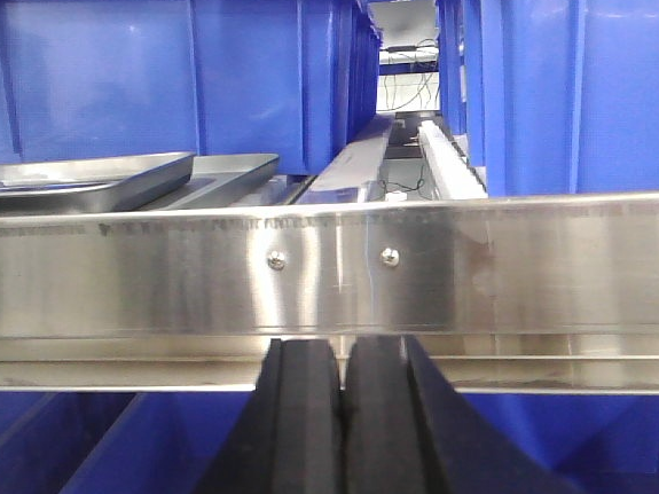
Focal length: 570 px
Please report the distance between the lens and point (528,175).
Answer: ~293 mm.
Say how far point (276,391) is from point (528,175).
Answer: ~237 mm.
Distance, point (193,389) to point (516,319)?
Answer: ~166 mm.
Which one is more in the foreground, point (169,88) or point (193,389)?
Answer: Point (193,389).
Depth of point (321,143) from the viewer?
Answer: ~536 mm.
